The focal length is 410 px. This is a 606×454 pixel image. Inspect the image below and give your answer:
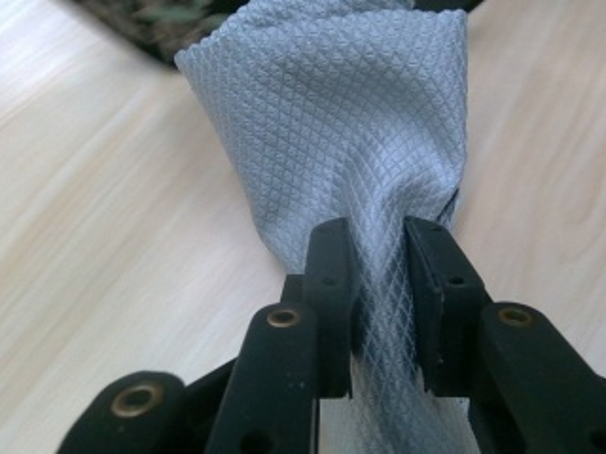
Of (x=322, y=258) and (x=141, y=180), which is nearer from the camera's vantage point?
(x=322, y=258)

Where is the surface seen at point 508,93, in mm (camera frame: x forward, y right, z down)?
(150, 79, -51)

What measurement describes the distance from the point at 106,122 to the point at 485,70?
0.14 metres

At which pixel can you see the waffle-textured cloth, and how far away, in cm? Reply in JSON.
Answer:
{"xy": [353, 133], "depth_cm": 8.7}

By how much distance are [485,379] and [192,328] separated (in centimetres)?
8.7

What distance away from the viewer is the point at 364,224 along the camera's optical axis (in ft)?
0.28

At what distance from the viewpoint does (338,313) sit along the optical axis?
70mm

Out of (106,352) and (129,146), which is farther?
(129,146)

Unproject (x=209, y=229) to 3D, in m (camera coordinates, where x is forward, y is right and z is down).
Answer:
(0.134, -0.030, 0.001)

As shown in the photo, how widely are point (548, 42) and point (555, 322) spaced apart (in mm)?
115

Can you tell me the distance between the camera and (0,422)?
11.7cm

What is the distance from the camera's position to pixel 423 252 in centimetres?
7.9

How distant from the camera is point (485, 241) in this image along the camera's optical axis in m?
0.13

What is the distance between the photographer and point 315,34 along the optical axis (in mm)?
79

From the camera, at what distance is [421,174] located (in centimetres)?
9.0

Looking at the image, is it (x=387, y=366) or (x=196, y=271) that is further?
(x=196, y=271)

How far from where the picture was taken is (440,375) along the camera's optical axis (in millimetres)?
69

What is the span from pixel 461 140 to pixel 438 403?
57mm
